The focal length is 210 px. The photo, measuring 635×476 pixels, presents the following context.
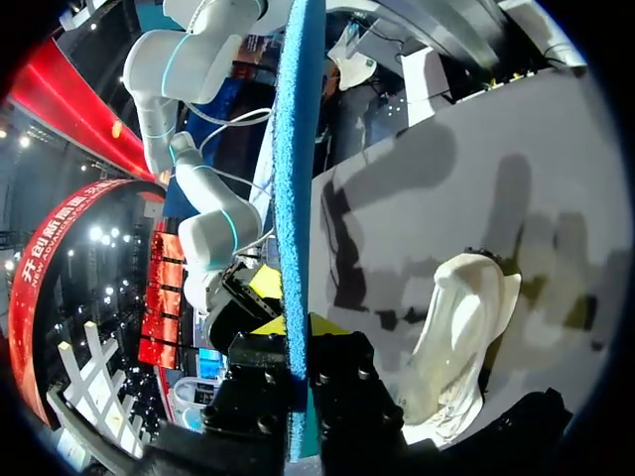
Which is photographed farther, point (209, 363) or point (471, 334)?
point (209, 363)

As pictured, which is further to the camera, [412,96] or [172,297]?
[172,297]

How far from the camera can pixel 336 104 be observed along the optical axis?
2.73m

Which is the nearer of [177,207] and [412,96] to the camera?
[412,96]

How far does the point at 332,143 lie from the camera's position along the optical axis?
8.809 feet

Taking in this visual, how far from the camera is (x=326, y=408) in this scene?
50 millimetres

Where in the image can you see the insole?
(295, 188)

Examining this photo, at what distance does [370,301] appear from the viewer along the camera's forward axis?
415 millimetres

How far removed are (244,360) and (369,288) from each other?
39.4 centimetres

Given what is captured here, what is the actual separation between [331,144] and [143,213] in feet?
18.15

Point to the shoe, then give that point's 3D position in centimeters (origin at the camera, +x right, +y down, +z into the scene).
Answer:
(464, 337), at (14.3, 9.3, 13.9)

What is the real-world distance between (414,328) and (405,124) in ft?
5.36

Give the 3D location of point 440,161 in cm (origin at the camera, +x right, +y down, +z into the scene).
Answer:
(21.9, -12.9, 29.0)

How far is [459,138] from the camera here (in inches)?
9.72

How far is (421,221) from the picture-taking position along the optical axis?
1.061ft

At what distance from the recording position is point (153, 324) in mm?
4448

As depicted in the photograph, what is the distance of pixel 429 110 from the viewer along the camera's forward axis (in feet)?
1.77

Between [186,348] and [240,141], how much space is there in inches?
229.72

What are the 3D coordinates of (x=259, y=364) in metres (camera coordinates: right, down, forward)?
(-0.020, 0.049, 0.069)
